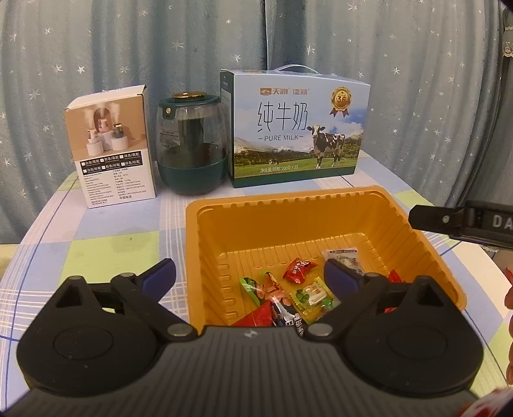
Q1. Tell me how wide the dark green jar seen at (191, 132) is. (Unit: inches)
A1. Roughly 4.6 inches.

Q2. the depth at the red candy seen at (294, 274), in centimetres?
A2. Estimated at 25.6 centimetres.

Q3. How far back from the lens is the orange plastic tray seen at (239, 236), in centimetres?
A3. Close to 29.1 centimetres.

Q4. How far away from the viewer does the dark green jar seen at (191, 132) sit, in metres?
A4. About 0.347 metres.

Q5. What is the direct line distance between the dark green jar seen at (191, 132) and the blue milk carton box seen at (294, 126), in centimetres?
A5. They're about 17.7 centimetres apart.

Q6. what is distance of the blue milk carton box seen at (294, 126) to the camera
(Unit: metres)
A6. The depth is 0.398 metres.

